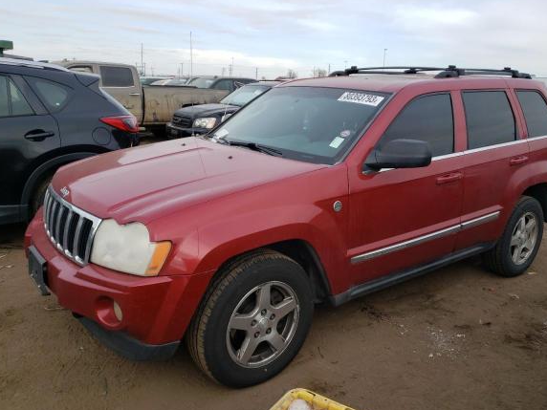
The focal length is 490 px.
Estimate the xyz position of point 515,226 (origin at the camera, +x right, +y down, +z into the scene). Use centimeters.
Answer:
(218, 20, 435)

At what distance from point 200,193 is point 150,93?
1025 cm

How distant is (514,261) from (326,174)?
2589 millimetres

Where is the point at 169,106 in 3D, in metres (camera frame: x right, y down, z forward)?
(-2.60, -2.47, 12.27)

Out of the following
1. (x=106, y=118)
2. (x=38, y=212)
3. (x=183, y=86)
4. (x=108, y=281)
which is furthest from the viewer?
(x=183, y=86)

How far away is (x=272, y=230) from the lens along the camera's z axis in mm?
2638

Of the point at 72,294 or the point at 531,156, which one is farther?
the point at 531,156

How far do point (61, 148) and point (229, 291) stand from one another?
305cm

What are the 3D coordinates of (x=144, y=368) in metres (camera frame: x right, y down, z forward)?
(-0.79, 1.01, 3.03)

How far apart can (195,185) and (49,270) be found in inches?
37.2

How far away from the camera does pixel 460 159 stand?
364 centimetres

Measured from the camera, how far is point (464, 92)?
12.6 ft

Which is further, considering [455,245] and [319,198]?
[455,245]

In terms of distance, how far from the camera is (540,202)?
4.71 m

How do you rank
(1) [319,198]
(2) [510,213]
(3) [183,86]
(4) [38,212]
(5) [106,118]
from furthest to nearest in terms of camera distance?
1. (3) [183,86]
2. (5) [106,118]
3. (2) [510,213]
4. (4) [38,212]
5. (1) [319,198]

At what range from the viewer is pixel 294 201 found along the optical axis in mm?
2752

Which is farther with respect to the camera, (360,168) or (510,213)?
(510,213)

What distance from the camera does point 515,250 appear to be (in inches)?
178

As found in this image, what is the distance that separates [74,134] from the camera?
4.86 meters

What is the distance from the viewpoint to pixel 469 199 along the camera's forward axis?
12.3ft

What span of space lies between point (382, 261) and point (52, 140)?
11.0ft

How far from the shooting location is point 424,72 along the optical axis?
425 cm

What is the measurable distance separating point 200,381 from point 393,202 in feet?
5.43
